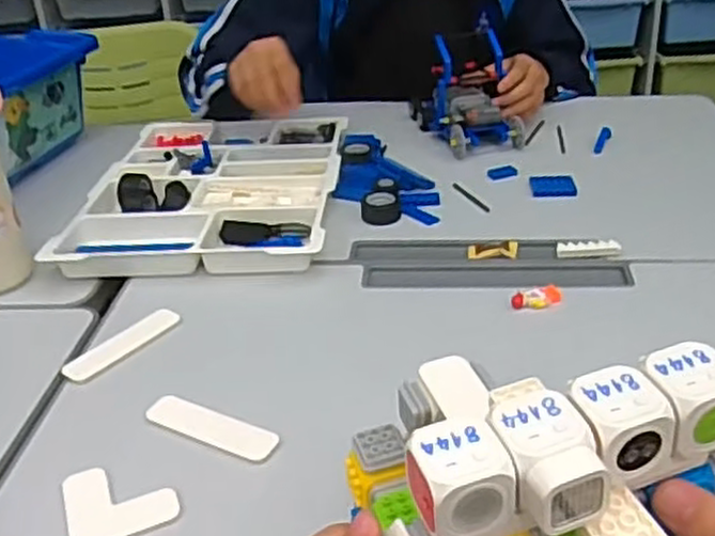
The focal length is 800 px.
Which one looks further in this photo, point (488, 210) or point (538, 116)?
point (538, 116)

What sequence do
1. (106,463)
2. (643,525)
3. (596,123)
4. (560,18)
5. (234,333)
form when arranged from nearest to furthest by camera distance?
(643,525) < (106,463) < (234,333) < (596,123) < (560,18)

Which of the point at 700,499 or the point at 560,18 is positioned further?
the point at 560,18

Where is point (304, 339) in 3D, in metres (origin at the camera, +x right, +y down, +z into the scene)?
(-0.044, 0.059, 0.665)

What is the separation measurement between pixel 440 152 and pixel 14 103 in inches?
20.37

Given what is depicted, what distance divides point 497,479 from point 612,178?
693mm

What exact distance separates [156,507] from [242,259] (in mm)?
294

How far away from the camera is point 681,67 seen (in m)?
2.435

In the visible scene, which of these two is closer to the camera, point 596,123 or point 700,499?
point 700,499

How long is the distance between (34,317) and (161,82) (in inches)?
36.45

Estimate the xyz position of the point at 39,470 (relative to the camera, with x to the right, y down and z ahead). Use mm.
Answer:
(-218, 139, 550)

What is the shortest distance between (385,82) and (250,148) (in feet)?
1.210

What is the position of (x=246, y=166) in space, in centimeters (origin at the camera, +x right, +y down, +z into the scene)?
(-12.9, -11.9, 92.8)

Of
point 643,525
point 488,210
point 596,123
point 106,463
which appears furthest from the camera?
point 596,123

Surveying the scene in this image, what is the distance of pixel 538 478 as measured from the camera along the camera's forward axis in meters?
0.264

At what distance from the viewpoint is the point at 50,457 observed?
0.561 metres

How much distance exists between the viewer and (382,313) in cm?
68.7

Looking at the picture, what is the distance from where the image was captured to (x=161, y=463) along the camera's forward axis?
0.545 metres

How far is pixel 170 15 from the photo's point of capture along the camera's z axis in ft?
7.546

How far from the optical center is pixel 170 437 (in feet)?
1.864

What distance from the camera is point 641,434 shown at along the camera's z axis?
0.279m

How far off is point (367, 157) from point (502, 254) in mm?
273

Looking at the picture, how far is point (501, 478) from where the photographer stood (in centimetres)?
26.7
